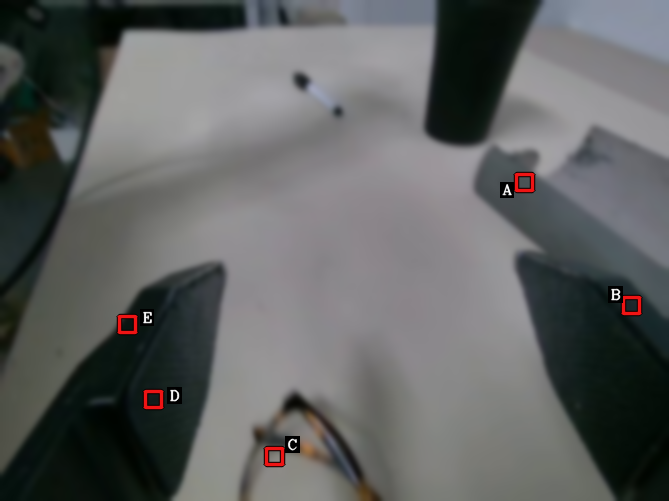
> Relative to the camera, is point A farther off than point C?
yep
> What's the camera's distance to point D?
62 mm
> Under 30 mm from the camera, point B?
nope
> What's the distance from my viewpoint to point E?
66 mm
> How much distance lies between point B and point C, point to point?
134 mm
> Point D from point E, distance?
13 mm
